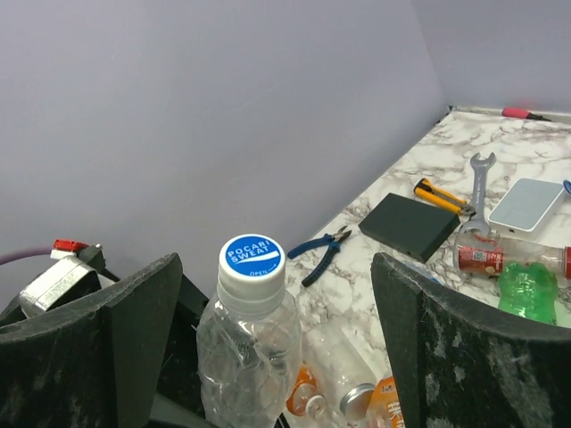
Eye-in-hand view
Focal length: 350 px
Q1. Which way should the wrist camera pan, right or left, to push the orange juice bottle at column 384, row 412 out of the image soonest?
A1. left

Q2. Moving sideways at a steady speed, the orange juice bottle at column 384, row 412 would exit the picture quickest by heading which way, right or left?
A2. right

